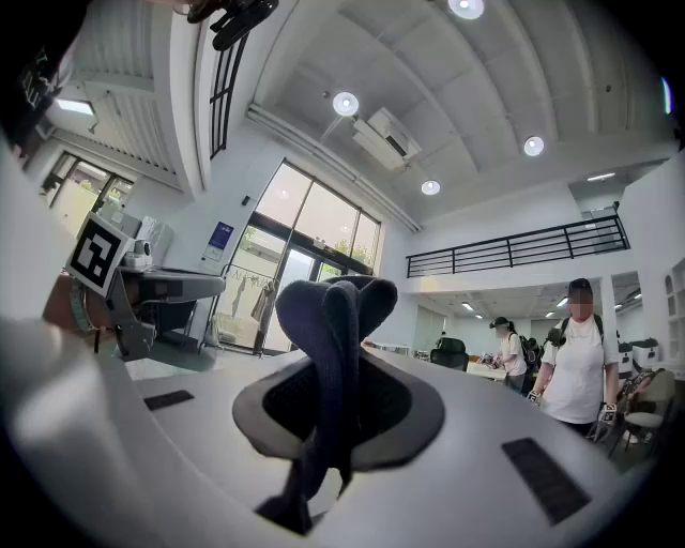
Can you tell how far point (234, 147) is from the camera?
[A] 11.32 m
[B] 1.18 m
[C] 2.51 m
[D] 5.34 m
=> [C]
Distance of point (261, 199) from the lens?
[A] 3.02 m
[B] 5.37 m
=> [A]
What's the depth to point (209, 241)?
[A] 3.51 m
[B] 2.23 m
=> [B]
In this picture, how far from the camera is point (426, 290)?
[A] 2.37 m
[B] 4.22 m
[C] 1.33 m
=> [B]
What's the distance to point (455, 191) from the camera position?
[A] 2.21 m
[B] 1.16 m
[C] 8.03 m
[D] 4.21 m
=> [D]
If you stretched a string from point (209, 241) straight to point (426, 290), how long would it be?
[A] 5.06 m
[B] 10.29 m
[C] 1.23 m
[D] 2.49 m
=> [A]
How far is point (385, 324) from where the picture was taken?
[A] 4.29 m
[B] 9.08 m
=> [A]
